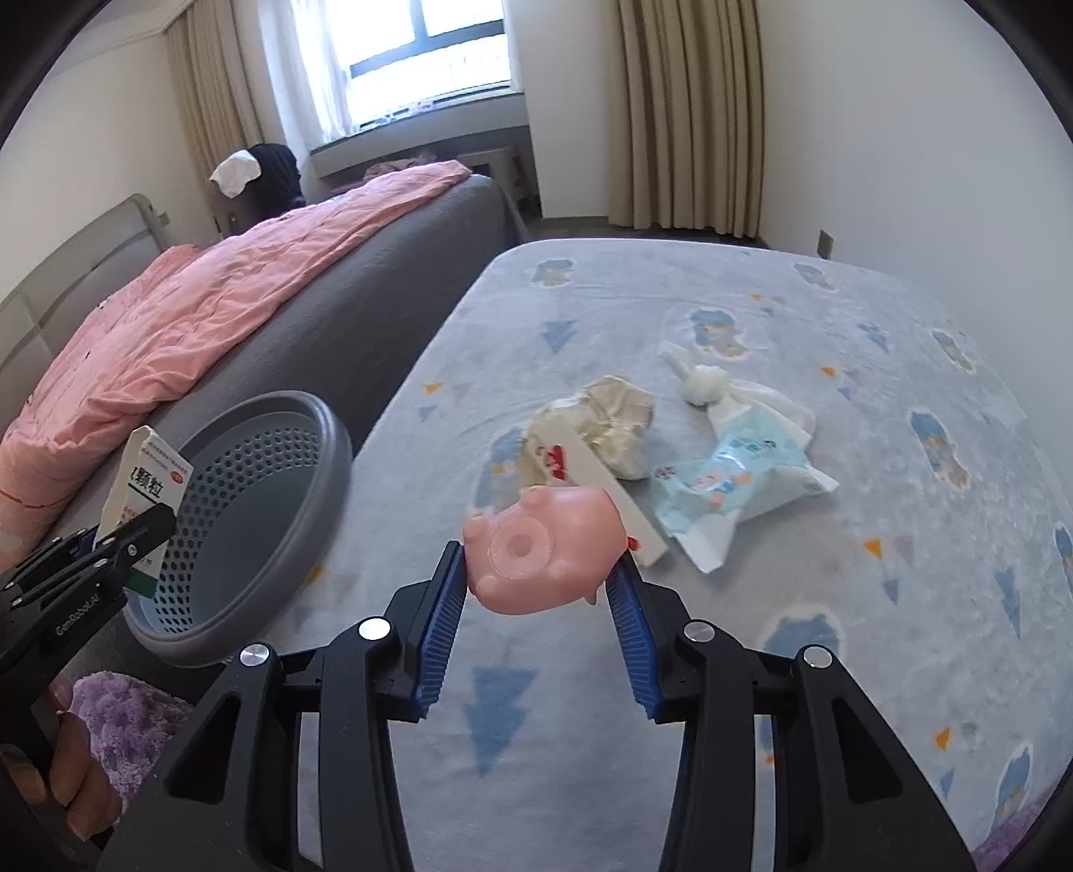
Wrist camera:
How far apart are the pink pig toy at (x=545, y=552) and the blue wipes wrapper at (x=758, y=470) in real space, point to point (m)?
0.139 m
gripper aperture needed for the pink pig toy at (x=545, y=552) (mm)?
43 mm
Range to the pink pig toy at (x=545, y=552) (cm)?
10.1 cm
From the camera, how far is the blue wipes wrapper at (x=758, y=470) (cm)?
18.6 cm
